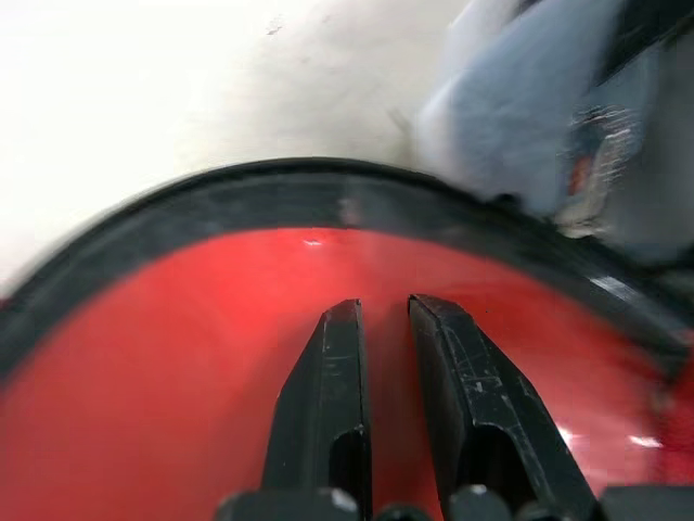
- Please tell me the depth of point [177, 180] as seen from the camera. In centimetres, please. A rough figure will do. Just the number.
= 14
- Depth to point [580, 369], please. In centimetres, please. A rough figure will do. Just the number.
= 10
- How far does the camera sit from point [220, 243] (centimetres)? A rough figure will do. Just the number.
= 12
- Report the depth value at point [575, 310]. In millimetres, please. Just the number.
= 107
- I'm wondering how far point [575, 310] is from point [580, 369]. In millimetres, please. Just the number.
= 15
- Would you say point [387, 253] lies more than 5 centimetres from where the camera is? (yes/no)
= yes
